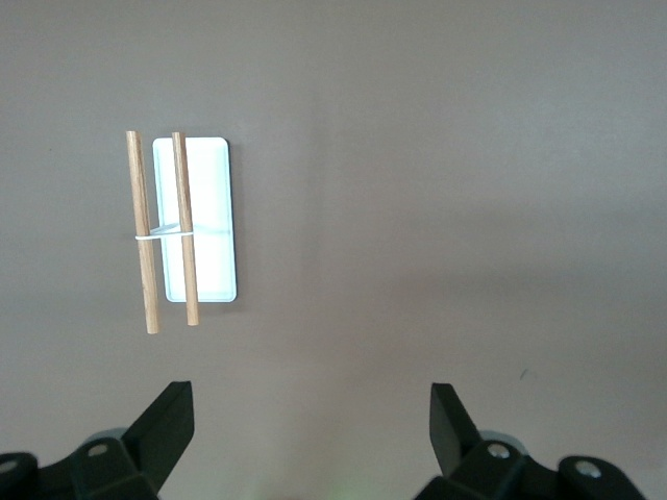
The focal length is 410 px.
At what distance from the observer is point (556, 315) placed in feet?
1.996

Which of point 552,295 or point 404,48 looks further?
point 552,295

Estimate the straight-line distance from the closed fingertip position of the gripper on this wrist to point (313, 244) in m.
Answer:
0.439

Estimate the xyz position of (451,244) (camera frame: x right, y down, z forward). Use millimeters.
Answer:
(168, -15, 592)

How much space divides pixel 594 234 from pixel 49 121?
2.634 feet

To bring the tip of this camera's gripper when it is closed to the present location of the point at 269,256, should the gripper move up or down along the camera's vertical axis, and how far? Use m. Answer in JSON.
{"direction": "up", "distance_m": 0.059}

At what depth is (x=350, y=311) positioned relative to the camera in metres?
0.614

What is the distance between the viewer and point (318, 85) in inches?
21.87

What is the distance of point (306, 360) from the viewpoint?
630mm

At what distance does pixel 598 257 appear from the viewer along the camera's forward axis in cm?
59.1

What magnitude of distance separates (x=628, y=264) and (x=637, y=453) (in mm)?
317

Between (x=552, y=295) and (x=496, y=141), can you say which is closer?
(x=496, y=141)

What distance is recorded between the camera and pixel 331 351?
24.65 inches

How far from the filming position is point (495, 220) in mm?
584

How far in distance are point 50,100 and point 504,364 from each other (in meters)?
0.773

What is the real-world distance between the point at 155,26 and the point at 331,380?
0.570 meters

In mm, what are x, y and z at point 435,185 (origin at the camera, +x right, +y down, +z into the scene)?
(140, -98, 577)

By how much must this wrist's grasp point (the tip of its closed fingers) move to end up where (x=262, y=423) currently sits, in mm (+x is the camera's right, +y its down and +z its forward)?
(-110, 211, 487)

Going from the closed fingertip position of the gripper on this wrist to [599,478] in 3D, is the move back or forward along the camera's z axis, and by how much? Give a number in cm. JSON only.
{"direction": "back", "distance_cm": 7.2}

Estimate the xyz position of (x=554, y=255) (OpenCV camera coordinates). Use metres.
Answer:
(0.322, 0.002, 0.592)

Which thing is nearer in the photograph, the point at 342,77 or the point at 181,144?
the point at 181,144

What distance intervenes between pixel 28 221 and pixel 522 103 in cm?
73.6

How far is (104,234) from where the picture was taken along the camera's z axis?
60.0 centimetres

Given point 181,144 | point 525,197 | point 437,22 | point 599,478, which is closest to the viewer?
point 599,478

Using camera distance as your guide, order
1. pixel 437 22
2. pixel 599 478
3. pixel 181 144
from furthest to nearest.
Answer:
pixel 437 22 → pixel 181 144 → pixel 599 478

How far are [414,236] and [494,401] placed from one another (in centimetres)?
29.6

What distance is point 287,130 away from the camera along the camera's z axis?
1.862 feet
